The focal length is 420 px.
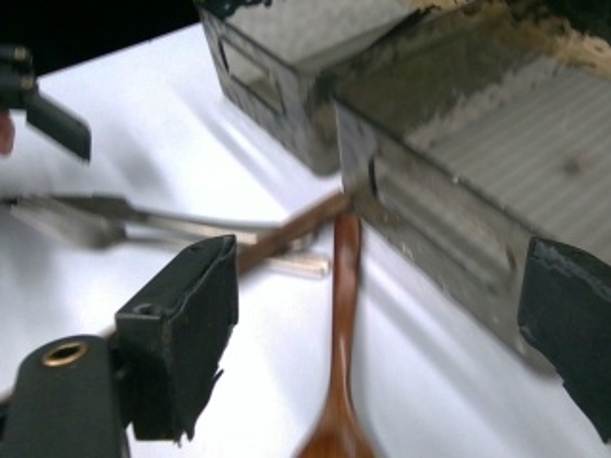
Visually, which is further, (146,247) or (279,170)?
(279,170)

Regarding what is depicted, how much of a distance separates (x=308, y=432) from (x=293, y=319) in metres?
0.054

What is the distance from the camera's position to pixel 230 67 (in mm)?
316

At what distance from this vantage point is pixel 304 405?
0.181 m

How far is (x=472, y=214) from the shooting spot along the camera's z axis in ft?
0.510

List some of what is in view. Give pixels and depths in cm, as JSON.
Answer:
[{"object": "spoon handle", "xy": [344, 315], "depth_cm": 19.6}]

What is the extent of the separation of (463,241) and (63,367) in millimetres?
153

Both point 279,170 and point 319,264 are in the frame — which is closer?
point 319,264

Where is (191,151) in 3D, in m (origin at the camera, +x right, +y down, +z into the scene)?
(-0.084, -0.058, 0.318)

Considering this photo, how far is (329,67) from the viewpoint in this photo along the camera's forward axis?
221mm

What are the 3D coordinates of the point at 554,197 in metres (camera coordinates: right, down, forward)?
(0.147, -0.019, 0.234)

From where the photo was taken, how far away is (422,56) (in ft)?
0.790

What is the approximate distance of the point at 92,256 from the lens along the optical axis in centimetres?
26.0

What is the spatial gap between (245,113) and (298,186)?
4.04 inches

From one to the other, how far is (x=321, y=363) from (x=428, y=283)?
0.223ft

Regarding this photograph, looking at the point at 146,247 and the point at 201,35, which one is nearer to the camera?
the point at 146,247

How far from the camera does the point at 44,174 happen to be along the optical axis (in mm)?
324

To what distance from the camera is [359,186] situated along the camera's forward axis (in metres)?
0.222
